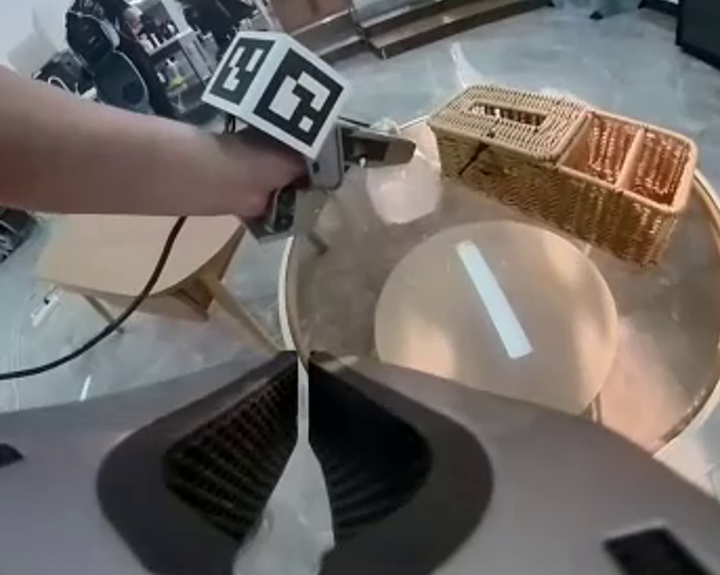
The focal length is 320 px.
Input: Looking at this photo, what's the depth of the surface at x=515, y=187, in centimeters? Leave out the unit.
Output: 37.2
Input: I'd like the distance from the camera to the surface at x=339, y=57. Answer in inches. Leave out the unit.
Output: 86.9
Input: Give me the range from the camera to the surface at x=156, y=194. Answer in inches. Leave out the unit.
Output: 7.7
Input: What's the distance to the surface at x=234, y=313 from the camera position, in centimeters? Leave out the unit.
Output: 71.5
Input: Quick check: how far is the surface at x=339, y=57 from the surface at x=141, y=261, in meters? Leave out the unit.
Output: 2.488
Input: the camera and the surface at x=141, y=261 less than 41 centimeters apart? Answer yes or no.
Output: no
